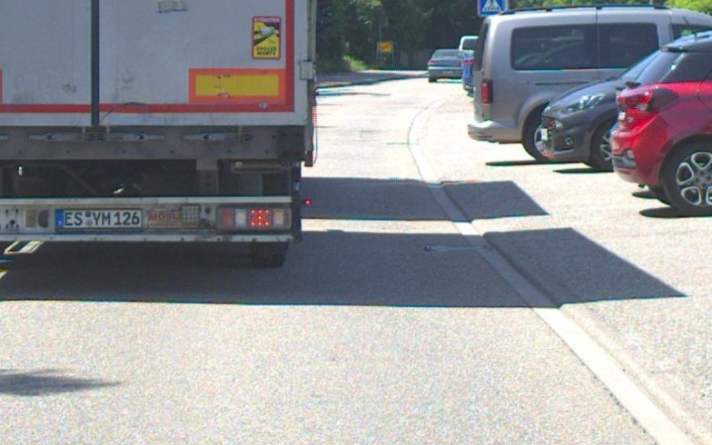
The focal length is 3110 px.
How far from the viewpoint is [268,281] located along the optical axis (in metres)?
18.5

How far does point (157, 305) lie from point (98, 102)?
1.33 metres

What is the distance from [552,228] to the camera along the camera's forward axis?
79.2 ft

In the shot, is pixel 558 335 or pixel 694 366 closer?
pixel 694 366

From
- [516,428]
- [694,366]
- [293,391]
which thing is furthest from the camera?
[694,366]

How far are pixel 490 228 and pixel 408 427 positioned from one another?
42.0 feet

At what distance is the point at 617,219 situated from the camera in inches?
983

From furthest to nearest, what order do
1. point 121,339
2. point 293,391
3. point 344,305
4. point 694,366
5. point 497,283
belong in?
point 497,283, point 344,305, point 121,339, point 694,366, point 293,391

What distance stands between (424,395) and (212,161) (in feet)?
22.0

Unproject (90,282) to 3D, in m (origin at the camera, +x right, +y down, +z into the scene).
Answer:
(-1.56, 0.35, 18.24)

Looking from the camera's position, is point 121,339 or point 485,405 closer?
point 485,405

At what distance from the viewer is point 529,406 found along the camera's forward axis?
12.6 m

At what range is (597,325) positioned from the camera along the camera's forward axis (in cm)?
1603

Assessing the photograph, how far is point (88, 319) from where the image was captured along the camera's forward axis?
53.5 feet

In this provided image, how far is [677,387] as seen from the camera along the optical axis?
1330 centimetres

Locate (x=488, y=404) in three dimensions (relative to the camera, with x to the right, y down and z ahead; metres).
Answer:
(0.53, 0.73, 12.59)

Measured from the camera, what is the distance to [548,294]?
707 inches

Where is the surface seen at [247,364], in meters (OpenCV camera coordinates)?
(-0.49, 0.64, 14.03)

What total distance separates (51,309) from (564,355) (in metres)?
3.76

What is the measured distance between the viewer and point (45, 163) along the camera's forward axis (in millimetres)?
20825

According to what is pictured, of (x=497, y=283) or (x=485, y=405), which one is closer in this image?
(x=485, y=405)

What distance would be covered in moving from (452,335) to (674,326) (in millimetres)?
1123

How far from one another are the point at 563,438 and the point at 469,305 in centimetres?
567
